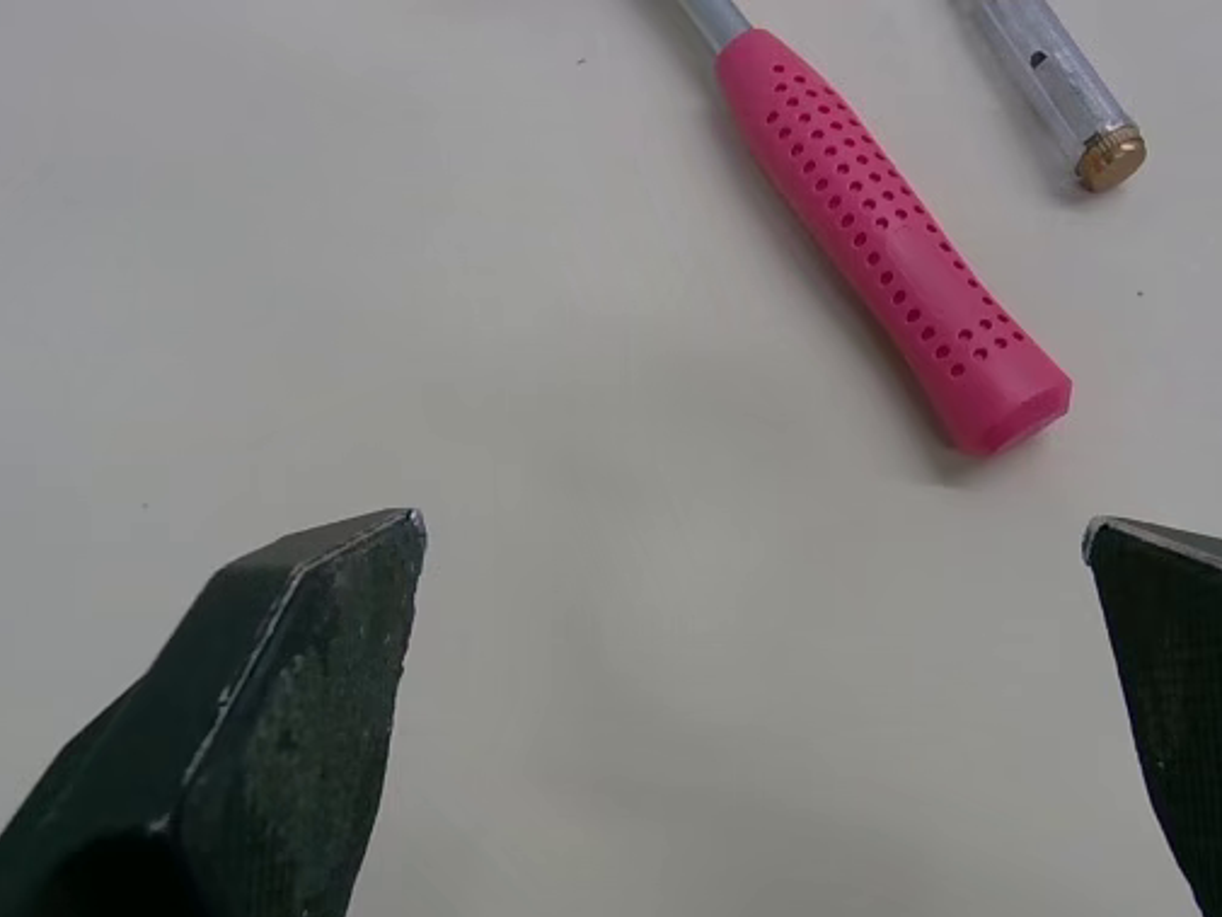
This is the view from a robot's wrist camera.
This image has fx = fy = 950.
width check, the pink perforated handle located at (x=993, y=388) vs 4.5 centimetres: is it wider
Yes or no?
no
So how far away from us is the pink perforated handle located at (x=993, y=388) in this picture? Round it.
Looks like 7 inches.
